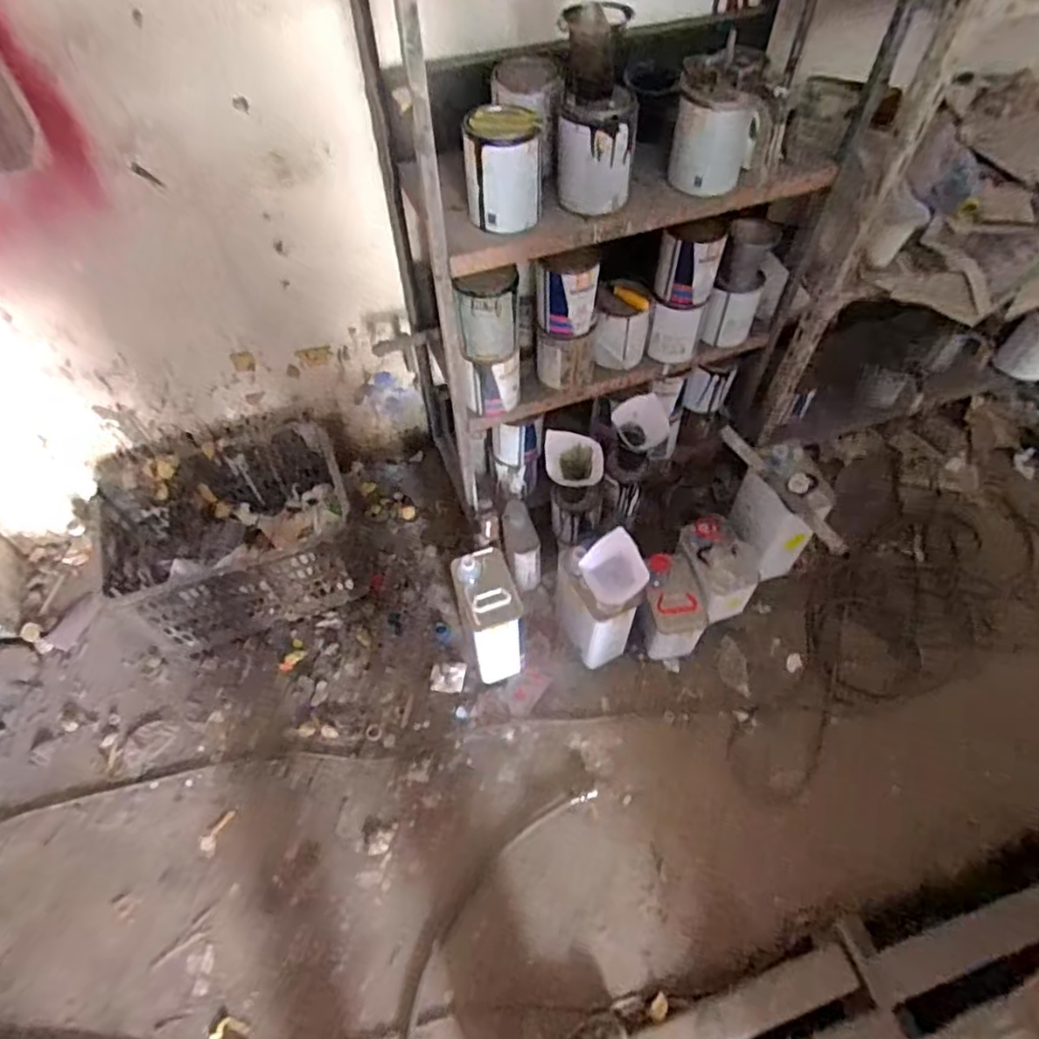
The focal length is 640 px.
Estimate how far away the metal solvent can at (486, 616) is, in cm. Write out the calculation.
Edges: (473, 551), (513, 677)
True size ≈ 27.5 cm
Size in pixels = √((513 - 473)² + (677 - 551)²) = 132 px
Distance = focal length · true size / size in pixels = 640 · 27.5 / 132 = 133.3 cm
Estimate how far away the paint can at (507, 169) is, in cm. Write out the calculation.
Edges: (500, 105), (500, 234)
True size ≈ 18.3 cm
Size in pixels = 234 - 105 = 129 px
Distance = focal length · true size / size in pixels = 640 · 18.3 / 129 = 90.8 cm
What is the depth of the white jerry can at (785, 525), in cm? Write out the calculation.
Edges: (779, 447), (761, 581)
True size ≈ 29.3 cm
Size in pixels = √((779 - 761)² + (581 - 447)²) = 135 px
Distance = focal length · true size / size in pixels = 640 · 29.3 / 135 = 138.9 cm
